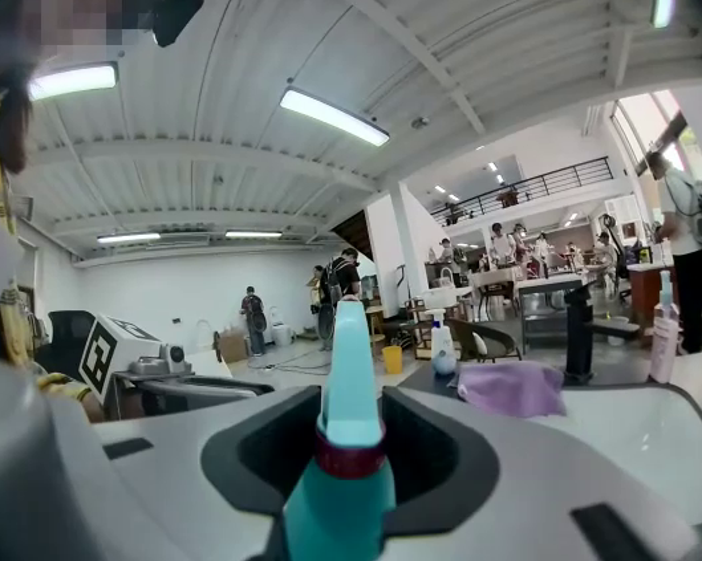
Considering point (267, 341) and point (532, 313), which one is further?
point (267, 341)

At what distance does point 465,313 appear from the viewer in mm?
2342

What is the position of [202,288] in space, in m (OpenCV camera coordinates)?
(-3.520, 0.165, 4.103)

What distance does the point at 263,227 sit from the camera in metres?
4.303

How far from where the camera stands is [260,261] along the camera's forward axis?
5.035 m

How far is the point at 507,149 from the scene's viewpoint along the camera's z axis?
415.4 cm

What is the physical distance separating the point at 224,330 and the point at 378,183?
14.827 ft

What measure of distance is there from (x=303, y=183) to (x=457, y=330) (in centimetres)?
308.4

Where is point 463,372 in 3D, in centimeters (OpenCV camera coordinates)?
(27.7, 22.2, 42.6)

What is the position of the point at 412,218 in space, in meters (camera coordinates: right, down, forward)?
(0.981, -1.008, 3.093)

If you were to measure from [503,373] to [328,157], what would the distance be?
9.879 ft

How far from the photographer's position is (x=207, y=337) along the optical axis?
3.956 metres

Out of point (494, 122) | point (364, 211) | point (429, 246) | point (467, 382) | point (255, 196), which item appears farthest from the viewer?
point (429, 246)

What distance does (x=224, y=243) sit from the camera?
455.0 centimetres

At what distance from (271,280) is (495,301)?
16.791 feet

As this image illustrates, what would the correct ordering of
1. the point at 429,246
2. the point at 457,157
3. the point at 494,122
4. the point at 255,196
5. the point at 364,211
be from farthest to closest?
the point at 429,246 → the point at 364,211 → the point at 255,196 → the point at 457,157 → the point at 494,122

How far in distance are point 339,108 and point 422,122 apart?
2.736 feet

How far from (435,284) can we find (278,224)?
339.8 centimetres

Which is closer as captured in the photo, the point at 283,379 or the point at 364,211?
the point at 283,379

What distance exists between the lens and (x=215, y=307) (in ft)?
13.896

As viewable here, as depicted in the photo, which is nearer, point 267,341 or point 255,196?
point 255,196

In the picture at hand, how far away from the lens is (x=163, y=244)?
3.242m

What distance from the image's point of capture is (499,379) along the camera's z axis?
0.358 meters
